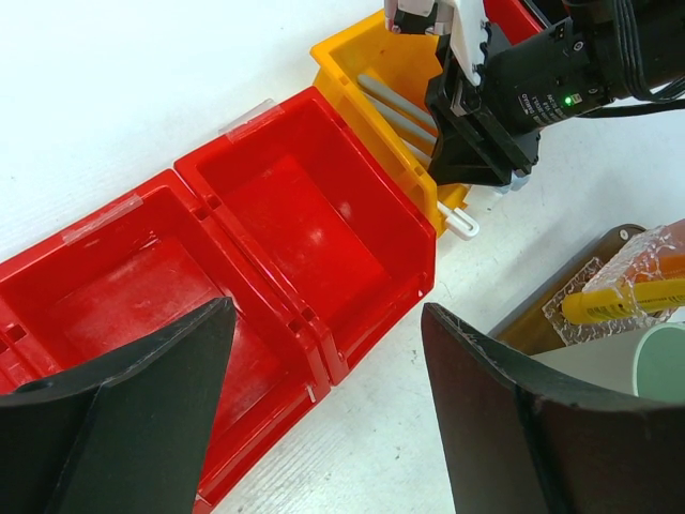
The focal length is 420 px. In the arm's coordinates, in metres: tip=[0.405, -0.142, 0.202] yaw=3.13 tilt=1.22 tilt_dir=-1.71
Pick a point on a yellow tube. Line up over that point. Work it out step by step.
Yellow tube: pixel (607, 304)
Where the gripper would land: (253, 354)
Offset right in the image ≈ 0.272 m
Offset up in the image ≈ 0.044 m
Image right, in the arm's axes = (cos(yaw), sin(yaw)) = (cos(3.13), sin(3.13)) = (-1.000, 0.012)
Image up, in the arm's axes = (-sin(yaw), cos(yaw)) = (-0.012, -1.000)
Move = offset right * image right + offset up * image up = 0.272 * (-1.000, 0.012) + 0.044 * (-0.012, -1.000) = (-0.273, -0.041) m
Goal = tip + move = (0.405, -0.142) + (-0.273, -0.041) = (0.132, -0.183) m
Length of the move = sqrt((-0.273)^2 + (-0.041)^2) = 0.276 m
Already lined up (within 0.02 m)? 0.276 >= 0.02, so no
